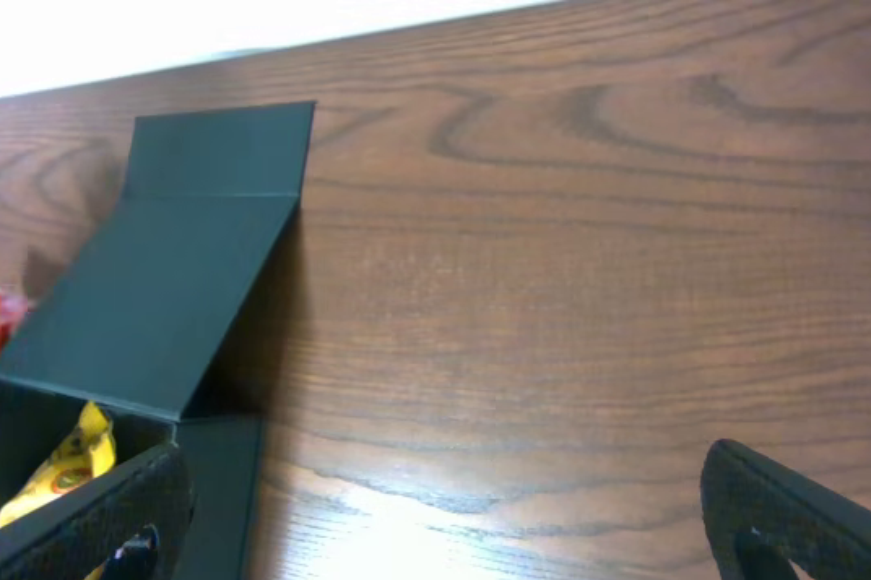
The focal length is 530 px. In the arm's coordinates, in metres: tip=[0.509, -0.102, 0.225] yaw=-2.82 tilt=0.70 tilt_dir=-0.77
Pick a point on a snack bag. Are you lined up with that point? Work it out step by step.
Snack bag: at (80, 462)
Going straight down, the gripper lands at: (583, 414)
Error right in the image ~ -0.377 m
Error up in the image ~ -0.046 m
Image right, in the arm's axes = (cos(yaw), sin(yaw)) = (cos(-2.82), sin(-2.82)) = (-0.949, -0.316)
Image up, in the arm's axes = (-sin(yaw), cos(yaw)) = (0.316, -0.949)
Move = error right * image right + error up * image up = -0.377 * (-0.949, -0.316) + (-0.046) * (0.316, -0.949) = (0.343, 0.163) m
Goal = tip + move = (0.509, -0.102) + (0.343, 0.163) = (0.852, 0.061) m
Distance to move = sqrt(0.343**2 + 0.163**2) = 0.380 m
Lined up (within 0.02 m)? 0.380 >= 0.02, so no
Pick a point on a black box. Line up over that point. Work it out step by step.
Black box: at (116, 341)
Going straight down, the gripper lands at: (583, 414)
Error right in the image ~ -0.310 m
Error up in the image ~ 0.043 m
Image right, in the arm's axes = (cos(yaw), sin(yaw)) = (cos(-2.82), sin(-2.82)) = (-0.949, -0.316)
Image up, in the arm's axes = (-sin(yaw), cos(yaw)) = (0.316, -0.949)
Move = error right * image right + error up * image up = -0.310 * (-0.949, -0.316) + 0.043 * (0.316, -0.949) = (0.308, 0.057) m
Goal = tip + move = (0.509, -0.102) + (0.308, 0.057) = (0.817, -0.045) m
Distance to move = sqrt(0.308**2 + 0.057**2) = 0.313 m
Already lined up (within 0.02 m)? 0.313 >= 0.02, so no
